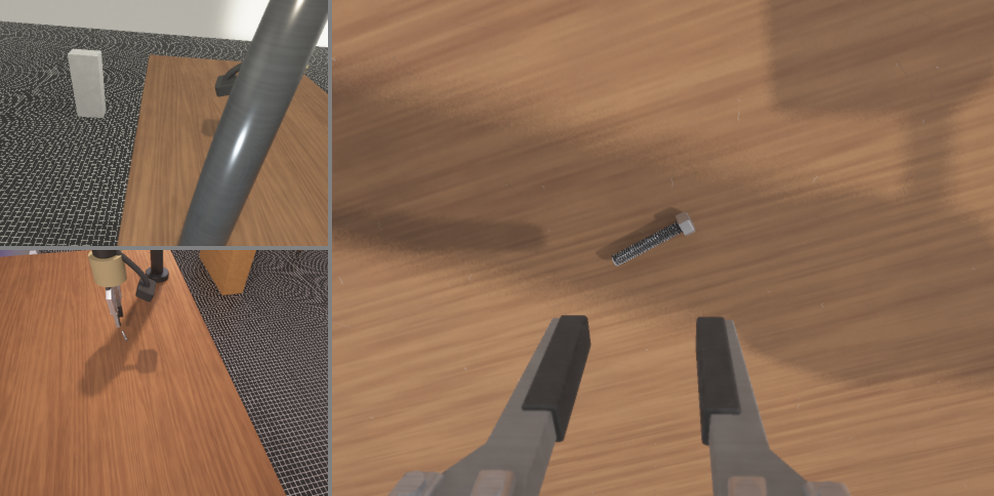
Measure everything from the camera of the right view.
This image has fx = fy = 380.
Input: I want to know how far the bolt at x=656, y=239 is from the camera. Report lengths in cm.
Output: 16.7 centimetres, roughly.
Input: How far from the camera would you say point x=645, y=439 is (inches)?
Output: Roughly 8.9 inches.
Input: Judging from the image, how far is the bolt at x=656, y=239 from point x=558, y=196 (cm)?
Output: About 4.6 centimetres apart.
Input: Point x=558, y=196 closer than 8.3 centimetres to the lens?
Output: No.
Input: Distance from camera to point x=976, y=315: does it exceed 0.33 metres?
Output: No.
